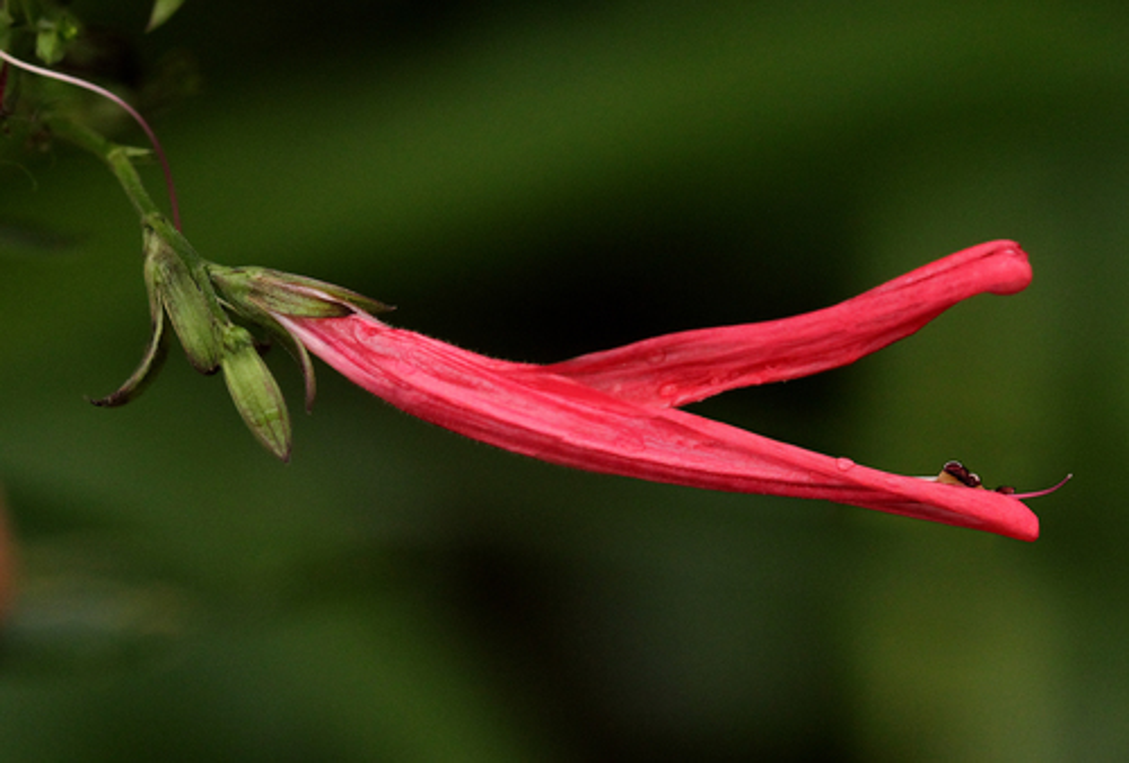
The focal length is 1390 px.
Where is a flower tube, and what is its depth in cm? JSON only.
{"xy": [685, 371], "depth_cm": 8.2}
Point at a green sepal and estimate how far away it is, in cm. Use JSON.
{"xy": [290, 294], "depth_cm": 8.2}
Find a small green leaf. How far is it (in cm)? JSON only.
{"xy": [184, 303], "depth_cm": 8.0}
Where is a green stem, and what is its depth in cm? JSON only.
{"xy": [109, 159], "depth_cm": 8.4}
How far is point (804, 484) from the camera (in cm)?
7.8
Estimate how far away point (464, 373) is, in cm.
8.3
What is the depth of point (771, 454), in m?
0.079
